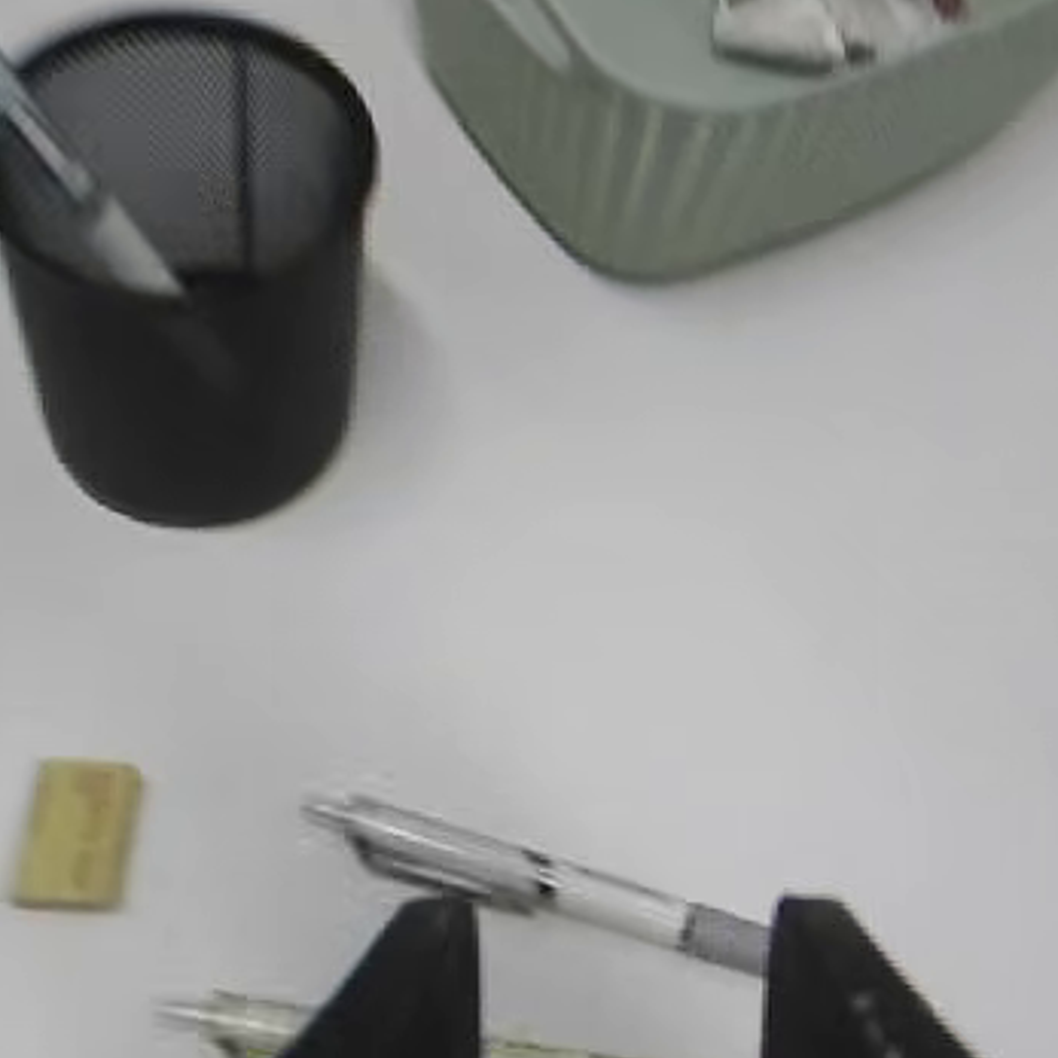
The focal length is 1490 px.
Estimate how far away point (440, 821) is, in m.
0.354
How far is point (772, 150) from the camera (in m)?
0.384
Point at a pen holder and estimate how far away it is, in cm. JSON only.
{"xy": [196, 294], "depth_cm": 29.5}
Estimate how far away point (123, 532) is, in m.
0.375
